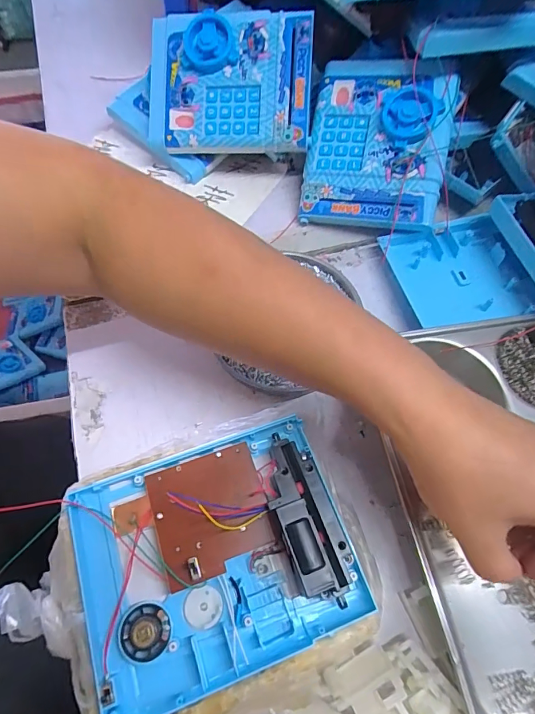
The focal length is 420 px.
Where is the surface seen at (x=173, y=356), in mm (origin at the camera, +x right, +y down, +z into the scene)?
(-83, -1, 369)

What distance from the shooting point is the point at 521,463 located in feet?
0.639

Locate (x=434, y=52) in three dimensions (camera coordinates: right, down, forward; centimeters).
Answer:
(14.4, -26.2, 36.1)

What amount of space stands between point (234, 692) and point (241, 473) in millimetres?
119

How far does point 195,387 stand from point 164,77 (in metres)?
0.316

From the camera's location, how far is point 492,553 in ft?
0.690

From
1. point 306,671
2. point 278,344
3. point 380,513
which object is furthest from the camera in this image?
point 380,513

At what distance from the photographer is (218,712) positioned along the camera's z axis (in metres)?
0.227

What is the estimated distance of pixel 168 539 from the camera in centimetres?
26.6

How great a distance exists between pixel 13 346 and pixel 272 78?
890mm

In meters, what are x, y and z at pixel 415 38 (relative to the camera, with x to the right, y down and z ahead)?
(0.134, -0.289, 0.380)

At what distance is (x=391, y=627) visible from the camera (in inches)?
11.27

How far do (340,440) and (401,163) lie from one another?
26.1cm

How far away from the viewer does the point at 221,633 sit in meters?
0.251

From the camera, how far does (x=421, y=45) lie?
358 mm

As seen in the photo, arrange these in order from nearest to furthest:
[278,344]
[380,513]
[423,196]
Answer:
[278,344] < [380,513] < [423,196]

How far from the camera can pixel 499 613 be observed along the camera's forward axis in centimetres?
28.8

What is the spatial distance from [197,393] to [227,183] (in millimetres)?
244

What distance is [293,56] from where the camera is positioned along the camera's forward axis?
39.8 centimetres

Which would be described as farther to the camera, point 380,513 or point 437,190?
point 437,190

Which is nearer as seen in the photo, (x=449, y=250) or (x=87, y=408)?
(x=87, y=408)

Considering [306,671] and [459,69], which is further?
[459,69]

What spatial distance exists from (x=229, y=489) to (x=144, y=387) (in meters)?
0.126
